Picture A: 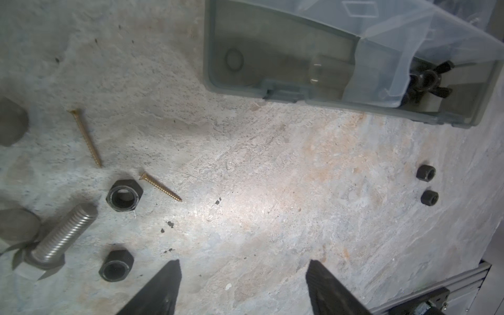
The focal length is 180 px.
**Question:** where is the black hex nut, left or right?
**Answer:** Left

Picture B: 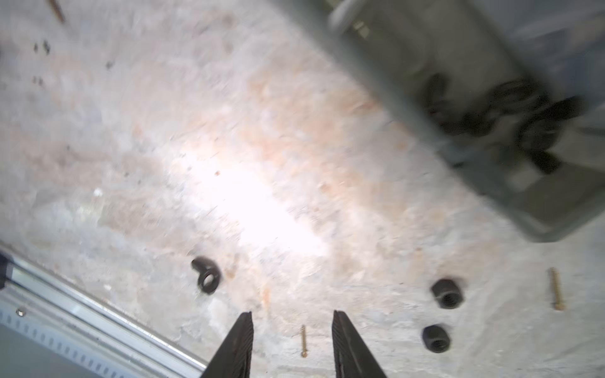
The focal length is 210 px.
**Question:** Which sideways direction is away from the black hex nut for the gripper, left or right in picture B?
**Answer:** Left

